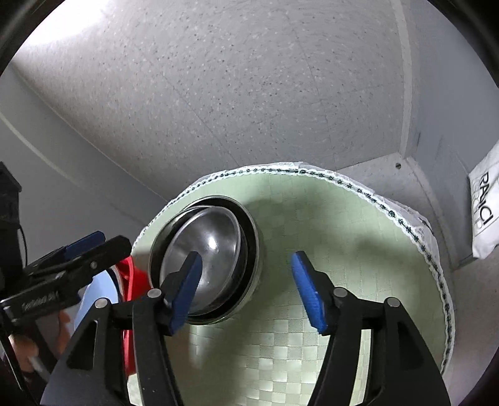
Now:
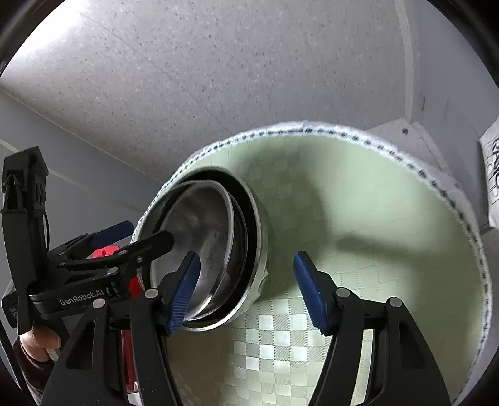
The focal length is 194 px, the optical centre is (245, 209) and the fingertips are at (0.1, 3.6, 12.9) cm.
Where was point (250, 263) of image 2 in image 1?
[248, 273]
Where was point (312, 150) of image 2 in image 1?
[304, 189]
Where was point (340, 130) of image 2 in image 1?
[328, 174]
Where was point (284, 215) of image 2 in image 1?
[274, 240]
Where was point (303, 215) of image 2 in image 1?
[290, 241]
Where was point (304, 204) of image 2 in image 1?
[292, 232]
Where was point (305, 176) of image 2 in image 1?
[296, 209]
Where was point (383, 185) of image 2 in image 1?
[358, 220]
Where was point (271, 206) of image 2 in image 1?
[265, 231]
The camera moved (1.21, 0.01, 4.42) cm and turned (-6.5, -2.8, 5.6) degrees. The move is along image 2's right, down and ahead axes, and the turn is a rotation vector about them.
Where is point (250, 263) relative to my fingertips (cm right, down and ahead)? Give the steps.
In image 1: (248, 273)
Lens distortion: small
Without the rotation = (248, 273) rotated by (6.5, 2.8, -5.6) degrees = (262, 249)
Disparity in y = 249 − 263 = -14 px
Pixels from centre = 249 − 209 = 40 px
Depth = (focal length × move down − pixels from centre × move ahead) / disparity = (194 × 0.01 − 40 × 4.42) / (-14) = (1.94 − 176.8) / (-14) = -174.86 / (-14) = 12.5 cm
Right of the camera = (x − centre x) × depth / focal length = (250 − 245) × 12.5 / 194 = 0.3 cm
Down from the camera = (y − centre y) × depth / focal length = (263 − 209) × 12.5 / 194 = 3.5 cm
From the fingertips = (right, down, depth) − fingertips = (0.3, 3.5, 12.5) − (0.1, 3.6, 12.9) = (0.2, -0.1, -0.4) cm
If I closed now, would that point be between the fingertips? yes
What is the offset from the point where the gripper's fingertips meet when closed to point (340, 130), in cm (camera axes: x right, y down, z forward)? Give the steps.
In image 1: (328, 174)
Lens distortion: too large to triangulate
Estimated depth ≈ 17.0 cm
Right of the camera ≈ 9.7 cm
Down from the camera ≈ -8.1 cm
From the fingertips = (right, down, depth) − fingertips = (9.7, -8.1, 17.0) − (0.1, 3.6, 12.9) = (9.6, -11.7, 4.1) cm
If I closed now, would that point be between the fingertips? no
